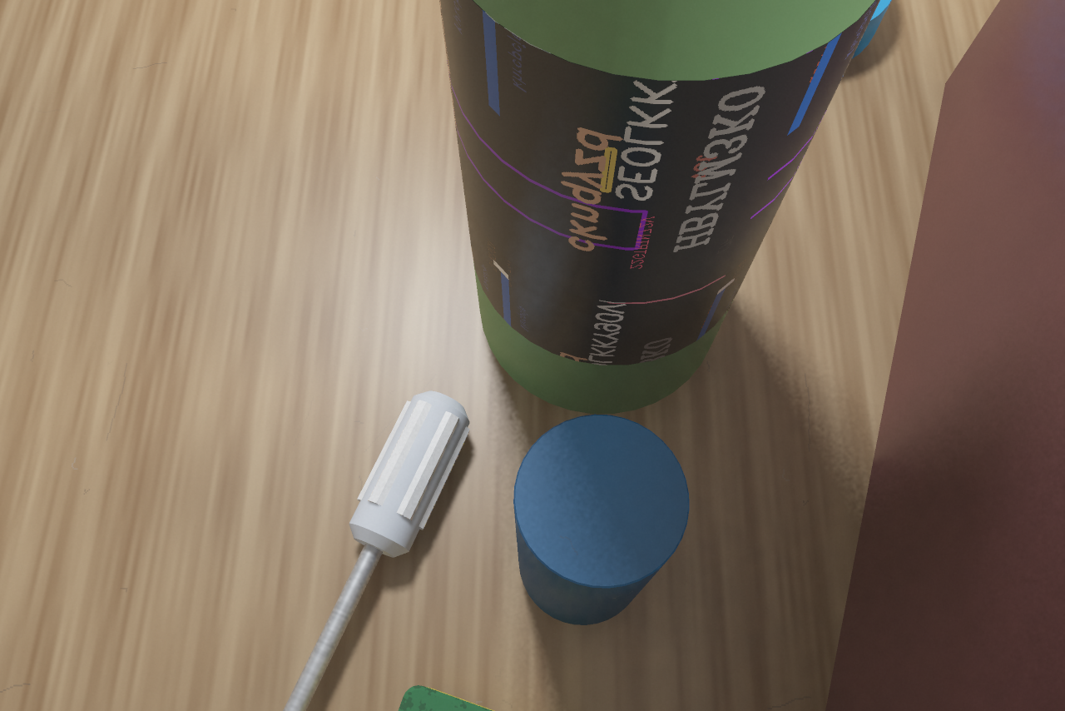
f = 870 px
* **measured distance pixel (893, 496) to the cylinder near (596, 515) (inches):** 4
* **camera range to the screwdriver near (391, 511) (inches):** 9
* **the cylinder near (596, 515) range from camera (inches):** 7
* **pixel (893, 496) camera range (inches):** 9
